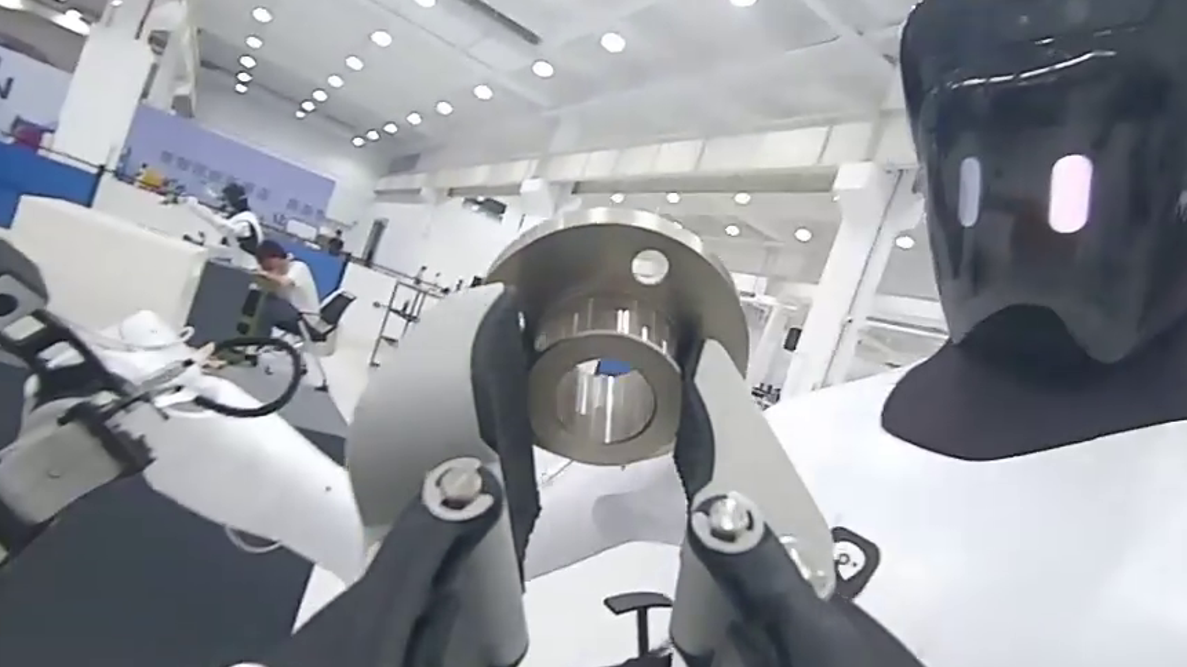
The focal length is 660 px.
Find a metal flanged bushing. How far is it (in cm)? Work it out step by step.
Position in the image: (615, 291)
Opposite edges: (591, 210), (661, 452)
Span in pixels = √((661 - 591)² + (452 - 210)²) = 252 px
Physical span ≈ 5.2 cm
Distance from the camera = focal length × physical span / span in pixels = 660 × 5.2 / 252 = 13.6 cm
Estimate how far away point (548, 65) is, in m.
8.38
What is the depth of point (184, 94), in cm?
768.2
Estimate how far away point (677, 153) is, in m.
8.54
